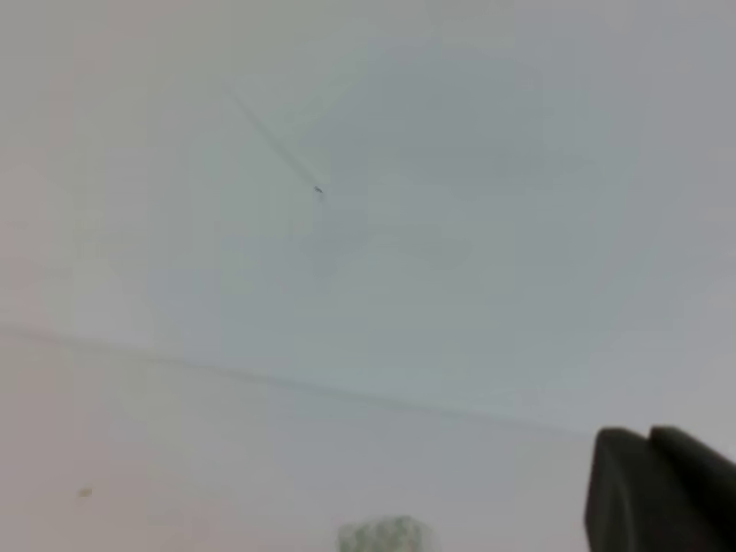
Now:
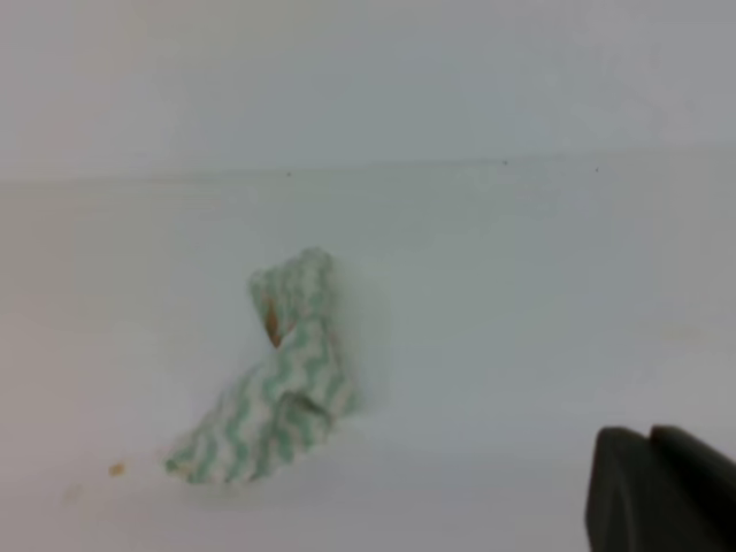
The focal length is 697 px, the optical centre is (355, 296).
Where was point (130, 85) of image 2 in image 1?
[260, 340]
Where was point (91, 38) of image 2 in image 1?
[239, 301]
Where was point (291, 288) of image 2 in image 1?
out of view
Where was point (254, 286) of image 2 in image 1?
out of view
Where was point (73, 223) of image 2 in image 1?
[182, 458]
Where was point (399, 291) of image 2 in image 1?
out of view
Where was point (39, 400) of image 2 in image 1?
out of view
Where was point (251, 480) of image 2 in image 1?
out of view
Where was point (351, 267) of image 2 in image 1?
out of view
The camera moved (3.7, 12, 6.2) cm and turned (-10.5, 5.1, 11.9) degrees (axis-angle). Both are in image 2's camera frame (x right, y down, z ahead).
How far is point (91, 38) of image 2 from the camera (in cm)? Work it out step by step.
Same point in image 1: (239, 301)
Lens distortion: small
With the camera's turn undone = (239, 301) rotated by (10.5, -5.1, -11.9) degrees = (163, 203)
Disparity in y = 203 - 38 = 165 px
Pixels from centre = 203 - 296 = -93 px
Depth = (focal length * move down - pixels from centre * move ahead) / disparity = (697 * 12 - (-93) * 6.2) / 165 = (8364 - (-576.6)) / 165 = 8940.6 / 165 = 54.2 cm
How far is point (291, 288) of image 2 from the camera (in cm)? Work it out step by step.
Same point in image 1: out of view, so can't triangulate
Depth by eye ~ 48.4 cm
